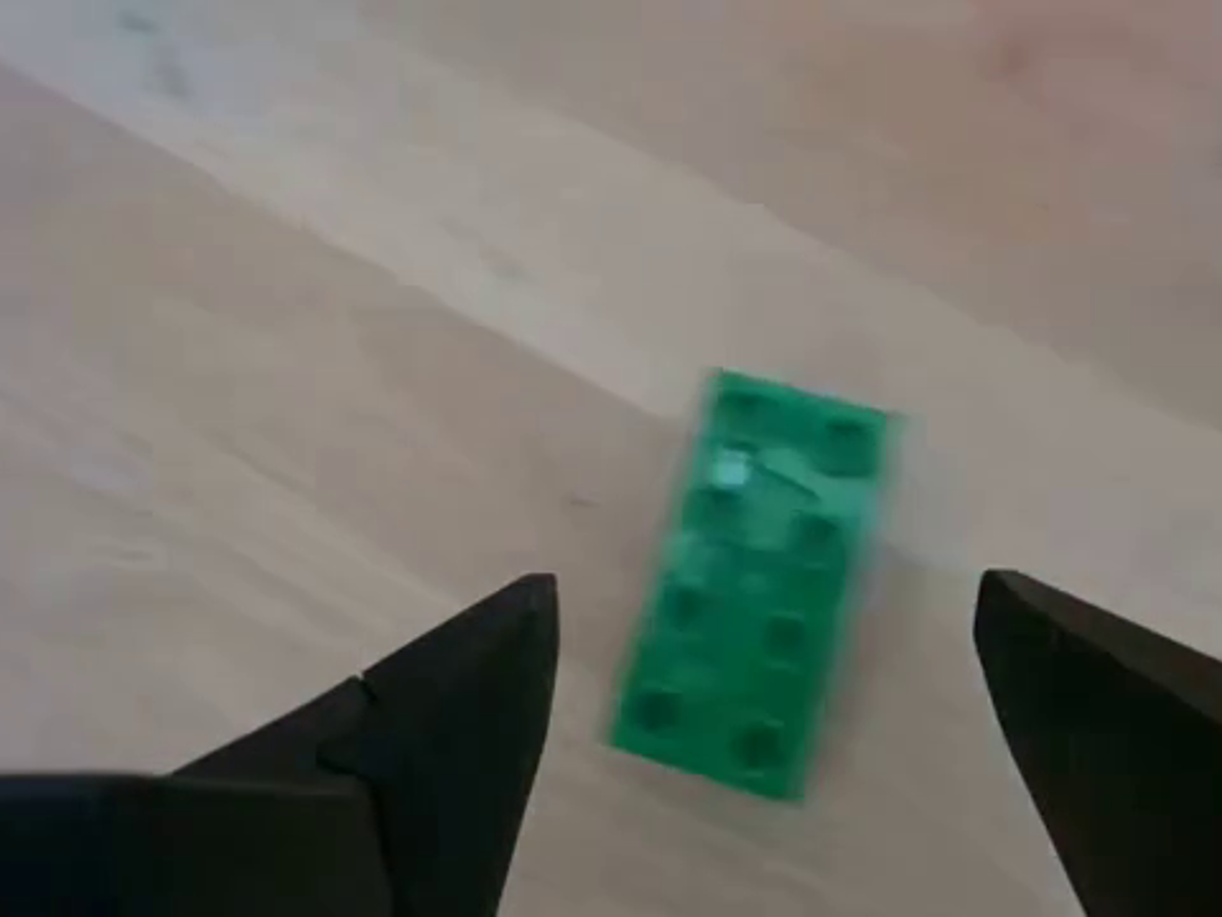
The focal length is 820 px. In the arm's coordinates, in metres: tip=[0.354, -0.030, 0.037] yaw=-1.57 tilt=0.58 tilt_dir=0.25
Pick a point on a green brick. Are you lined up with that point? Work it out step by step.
Green brick: at (775, 508)
Where the gripper would land: (776, 609)
Offset right in the image ≈ 0.000 m
Offset up in the image ≈ 0.018 m
Image right, in the arm's axes = (cos(yaw), sin(yaw)) = (cos(-1.57), sin(-1.57)) = (0.001, -1.000)
Image up, in the arm's axes = (-sin(yaw), cos(yaw)) = (1.000, 0.001)
Move = offset right * image right + offset up * image up = 0.000 * (0.001, -1.000) + 0.018 * (1.000, 0.001) = (0.018, 0.000) m
New position = tip + move = (0.354, -0.030) + (0.018, 0.000) = (0.372, -0.030) m
Distance to move = sqrt(0.018^2 + 0.000^2) = 0.018 m
Lined up (within 0.02 m)? 0.018 < 0.02, so yes
